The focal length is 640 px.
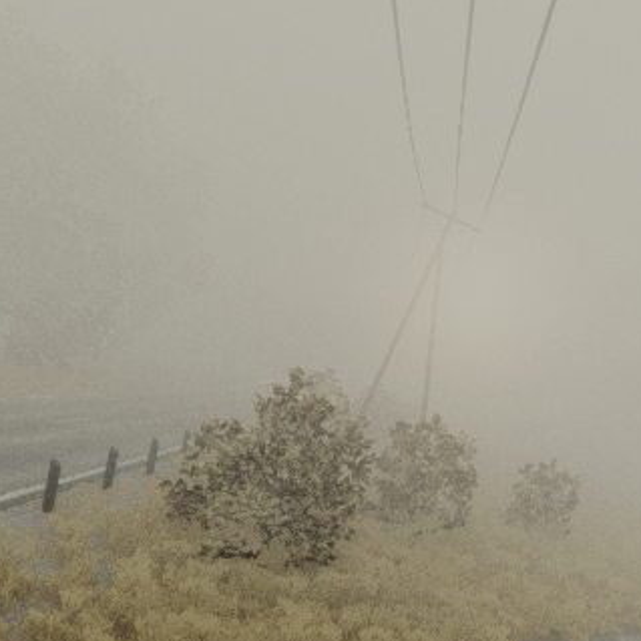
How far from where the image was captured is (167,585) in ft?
35.1

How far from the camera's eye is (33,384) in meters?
32.2

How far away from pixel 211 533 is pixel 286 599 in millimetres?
3233

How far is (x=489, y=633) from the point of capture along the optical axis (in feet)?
33.2

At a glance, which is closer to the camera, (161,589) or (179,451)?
(161,589)

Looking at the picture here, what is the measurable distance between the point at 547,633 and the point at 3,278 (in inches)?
1321

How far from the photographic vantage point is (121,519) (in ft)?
39.5

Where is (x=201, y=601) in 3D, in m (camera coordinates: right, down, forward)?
(-1.83, 4.45, 9.99)

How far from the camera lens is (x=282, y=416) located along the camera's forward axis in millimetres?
12192

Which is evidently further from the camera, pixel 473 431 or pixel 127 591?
pixel 473 431

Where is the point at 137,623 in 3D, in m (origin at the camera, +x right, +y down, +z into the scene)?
(-2.39, 4.08, 8.60)

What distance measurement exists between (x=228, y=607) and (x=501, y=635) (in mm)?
4637

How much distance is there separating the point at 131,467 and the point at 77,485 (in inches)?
125

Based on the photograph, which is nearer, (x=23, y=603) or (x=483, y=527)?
(x=23, y=603)

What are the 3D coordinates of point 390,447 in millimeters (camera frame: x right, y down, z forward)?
(2004, 3611, 17654)

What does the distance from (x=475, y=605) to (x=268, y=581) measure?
13.9 feet

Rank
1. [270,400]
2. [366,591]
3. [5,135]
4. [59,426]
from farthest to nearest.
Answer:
[5,135]
[59,426]
[270,400]
[366,591]

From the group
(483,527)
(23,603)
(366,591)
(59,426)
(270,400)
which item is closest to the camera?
(23,603)

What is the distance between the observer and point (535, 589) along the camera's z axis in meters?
12.9

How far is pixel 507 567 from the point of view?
15.3 meters
